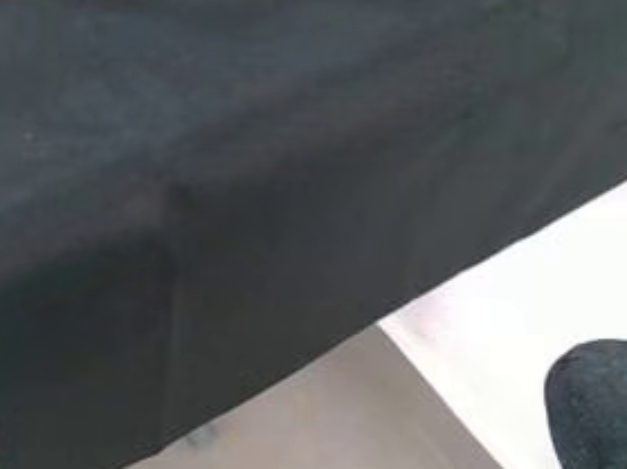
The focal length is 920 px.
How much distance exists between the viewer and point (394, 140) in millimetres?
264

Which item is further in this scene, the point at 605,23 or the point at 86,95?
the point at 605,23

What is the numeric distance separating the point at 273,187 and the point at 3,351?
0.080m

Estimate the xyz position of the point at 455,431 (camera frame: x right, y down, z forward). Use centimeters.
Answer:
(13.8, 19.6, 91.9)

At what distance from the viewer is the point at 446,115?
0.905ft

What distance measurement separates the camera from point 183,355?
0.254 meters

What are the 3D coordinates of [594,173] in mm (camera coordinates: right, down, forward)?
(108, -23, 375)

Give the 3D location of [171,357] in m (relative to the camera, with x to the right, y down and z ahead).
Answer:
(-0.039, 0.034, 0.251)

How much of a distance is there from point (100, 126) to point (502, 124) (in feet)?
0.453

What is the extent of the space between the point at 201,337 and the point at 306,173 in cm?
5.4

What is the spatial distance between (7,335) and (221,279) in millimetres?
64

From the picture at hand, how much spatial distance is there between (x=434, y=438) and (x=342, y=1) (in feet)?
2.336

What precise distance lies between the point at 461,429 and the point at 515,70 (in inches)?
26.99

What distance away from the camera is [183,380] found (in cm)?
26.1

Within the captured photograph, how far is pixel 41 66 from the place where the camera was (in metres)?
0.221

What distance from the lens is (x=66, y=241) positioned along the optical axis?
0.203 metres

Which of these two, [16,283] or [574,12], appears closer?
[16,283]

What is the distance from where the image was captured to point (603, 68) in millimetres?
327

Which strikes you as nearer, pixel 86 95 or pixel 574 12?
pixel 86 95

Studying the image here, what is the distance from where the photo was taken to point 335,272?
0.283 m

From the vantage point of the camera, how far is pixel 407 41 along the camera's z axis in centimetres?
26.1
